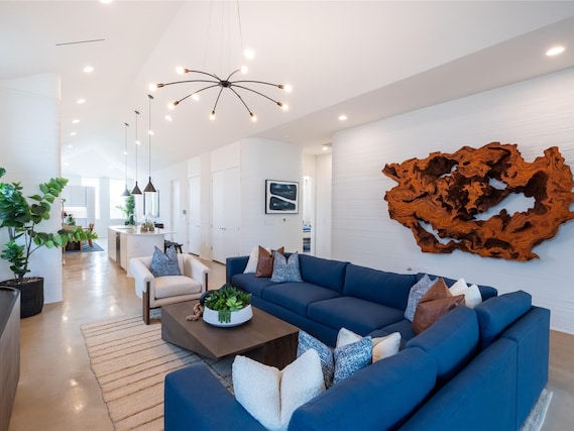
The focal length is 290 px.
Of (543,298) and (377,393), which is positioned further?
(543,298)

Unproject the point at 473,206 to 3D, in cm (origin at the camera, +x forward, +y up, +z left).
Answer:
(375, 11, -234)

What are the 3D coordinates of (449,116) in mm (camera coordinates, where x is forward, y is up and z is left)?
(4186, 1388, -2279)

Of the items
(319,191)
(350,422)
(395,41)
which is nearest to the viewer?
(350,422)

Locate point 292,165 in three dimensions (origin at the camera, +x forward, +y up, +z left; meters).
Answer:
(6.96, 1.19, -0.12)

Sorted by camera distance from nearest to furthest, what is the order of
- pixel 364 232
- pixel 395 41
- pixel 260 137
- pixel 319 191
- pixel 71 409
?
pixel 71 409, pixel 395 41, pixel 364 232, pixel 260 137, pixel 319 191

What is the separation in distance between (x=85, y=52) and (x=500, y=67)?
5.18 metres

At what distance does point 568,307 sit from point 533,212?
1.10 metres

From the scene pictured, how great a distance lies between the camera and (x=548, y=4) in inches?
96.9

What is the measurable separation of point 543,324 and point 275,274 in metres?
2.64

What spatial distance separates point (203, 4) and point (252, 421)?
454 centimetres

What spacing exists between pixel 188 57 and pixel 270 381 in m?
5.17

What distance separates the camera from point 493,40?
2.78 meters

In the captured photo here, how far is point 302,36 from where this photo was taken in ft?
11.9

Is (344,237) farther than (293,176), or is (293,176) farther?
(293,176)

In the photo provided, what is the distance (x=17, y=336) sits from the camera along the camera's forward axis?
87.1 inches

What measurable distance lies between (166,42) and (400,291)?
504 cm

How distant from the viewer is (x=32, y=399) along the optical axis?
2124 millimetres

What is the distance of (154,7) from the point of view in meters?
3.84

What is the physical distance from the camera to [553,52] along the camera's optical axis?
2962 millimetres

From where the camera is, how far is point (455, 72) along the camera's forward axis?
331 cm

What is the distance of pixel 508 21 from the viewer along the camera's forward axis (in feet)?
8.71

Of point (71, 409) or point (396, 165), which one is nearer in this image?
point (71, 409)
